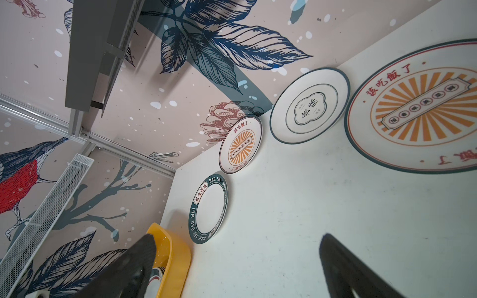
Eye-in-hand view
**Should the end effector go left or right so it's aligned with the top plate seen at (310, 104)?**
right

**From the camera, how far is the top plate seen at (310, 104)?**
36.8 centimetres

